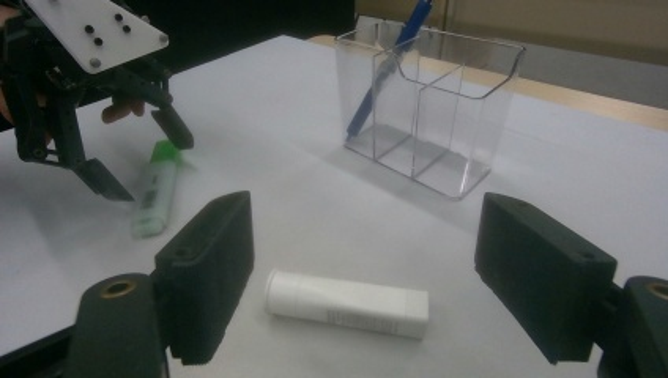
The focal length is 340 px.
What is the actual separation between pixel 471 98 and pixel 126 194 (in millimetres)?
257

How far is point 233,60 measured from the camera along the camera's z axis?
535 mm

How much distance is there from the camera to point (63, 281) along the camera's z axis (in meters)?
0.231

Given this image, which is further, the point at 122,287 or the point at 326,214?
the point at 326,214

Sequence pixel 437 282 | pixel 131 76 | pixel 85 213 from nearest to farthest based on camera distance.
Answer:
pixel 437 282 < pixel 131 76 < pixel 85 213

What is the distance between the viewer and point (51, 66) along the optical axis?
218mm

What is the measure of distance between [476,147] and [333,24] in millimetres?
1186

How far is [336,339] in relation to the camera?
18.9 cm

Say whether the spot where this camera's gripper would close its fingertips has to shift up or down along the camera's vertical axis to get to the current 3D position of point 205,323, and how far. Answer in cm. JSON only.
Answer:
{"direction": "down", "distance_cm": 1.9}

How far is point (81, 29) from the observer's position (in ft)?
0.649

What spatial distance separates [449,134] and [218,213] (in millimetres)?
192

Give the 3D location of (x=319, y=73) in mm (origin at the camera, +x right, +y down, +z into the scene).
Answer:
(-19, -163, 475)

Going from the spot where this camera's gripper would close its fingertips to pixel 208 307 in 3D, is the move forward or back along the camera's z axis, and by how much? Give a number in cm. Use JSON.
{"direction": "back", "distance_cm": 4.4}

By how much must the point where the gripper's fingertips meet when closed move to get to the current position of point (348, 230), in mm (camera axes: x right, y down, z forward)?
(3, 21, 138)

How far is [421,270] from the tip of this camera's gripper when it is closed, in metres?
0.126

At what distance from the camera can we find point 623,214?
24.4 centimetres

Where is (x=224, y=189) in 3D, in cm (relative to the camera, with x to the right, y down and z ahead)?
(-9.3, 0.0, 29.5)

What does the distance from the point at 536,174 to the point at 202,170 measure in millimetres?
294

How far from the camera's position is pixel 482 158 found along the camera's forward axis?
0.844 ft

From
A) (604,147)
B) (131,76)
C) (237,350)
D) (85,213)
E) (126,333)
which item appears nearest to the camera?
(126,333)

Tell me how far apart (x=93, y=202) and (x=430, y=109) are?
0.942ft

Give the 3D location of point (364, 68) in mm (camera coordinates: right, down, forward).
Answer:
(24, -93, 260)

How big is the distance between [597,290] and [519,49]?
0.694 ft

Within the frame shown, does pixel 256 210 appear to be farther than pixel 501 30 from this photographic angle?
No

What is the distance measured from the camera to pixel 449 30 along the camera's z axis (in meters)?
1.636

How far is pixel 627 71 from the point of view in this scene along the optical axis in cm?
189.5
